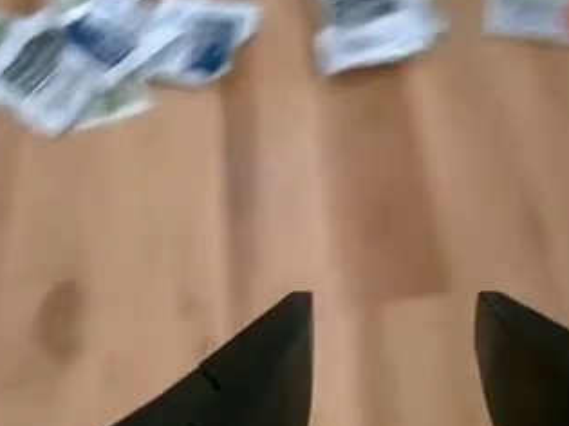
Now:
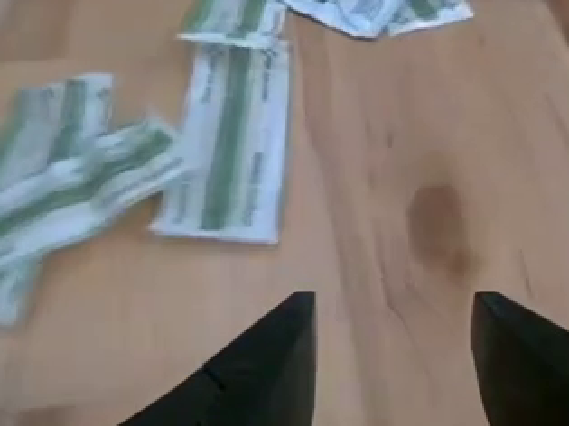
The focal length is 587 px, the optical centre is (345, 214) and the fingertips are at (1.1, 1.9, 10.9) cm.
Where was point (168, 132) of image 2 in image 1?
out of view
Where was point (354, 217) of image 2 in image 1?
out of view
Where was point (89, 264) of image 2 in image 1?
out of view
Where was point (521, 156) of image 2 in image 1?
[141, 255]
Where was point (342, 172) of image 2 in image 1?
out of view
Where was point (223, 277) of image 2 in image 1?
out of view
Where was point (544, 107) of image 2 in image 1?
[177, 207]
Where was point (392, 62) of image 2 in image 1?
[70, 161]
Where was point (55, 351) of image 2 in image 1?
out of view
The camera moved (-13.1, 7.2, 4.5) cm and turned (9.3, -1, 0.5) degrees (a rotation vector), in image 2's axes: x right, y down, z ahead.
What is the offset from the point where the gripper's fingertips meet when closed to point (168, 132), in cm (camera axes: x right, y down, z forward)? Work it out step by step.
Same point in image 1: out of view, so can't triangulate
Depth ≈ 18.3 cm
Right of the camera = (x - centre x) * depth / focal length = (168 - 345) * 18.3 / 587 = -5.5 cm
Down from the camera = (y - centre y) * depth / focal length = (132 - 214) * 18.3 / 587 = -2.6 cm
Offset = (right, down, depth) - fingertips = (-5.5, -2.6, 18.3) - (1.1, 1.9, 10.9) = (-6.6, -4.5, 7.4) cm
Is that point where the fingertips would close? no
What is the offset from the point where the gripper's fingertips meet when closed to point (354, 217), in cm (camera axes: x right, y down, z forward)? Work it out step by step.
Same point in image 1: out of view, so can't triangulate
Depth ≈ 16.8 cm
Right of the camera = (x - centre x) * depth / focal length = (354 - 345) * 16.8 / 587 = 0.3 cm
Down from the camera = (y - centre y) * depth / focal length = (217 - 214) * 16.8 / 587 = 0.1 cm
Offset = (right, down, depth) - fingertips = (0.3, 0.1, 16.8) - (1.1, 1.9, 10.9) = (-0.8, -1.8, 5.9) cm
Is that point where the fingertips would close? no
